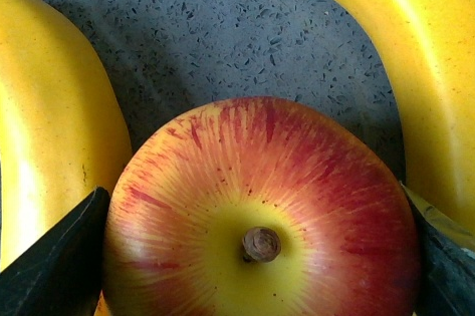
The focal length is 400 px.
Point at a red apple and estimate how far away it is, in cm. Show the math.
Position in the image: (233, 167)
Edge pixels: (106, 224), (414, 224)
Apparent size = 414 - 106 = 308 px
Physical size ~ 6.0 cm
Depth = focal length * physical size / apparent size = 400 * 6.0 / 308 = 7.8 cm
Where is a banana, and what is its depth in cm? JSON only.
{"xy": [61, 128], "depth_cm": 10.9}
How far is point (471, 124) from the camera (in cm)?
10.4
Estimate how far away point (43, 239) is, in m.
0.08
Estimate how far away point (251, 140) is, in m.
0.08
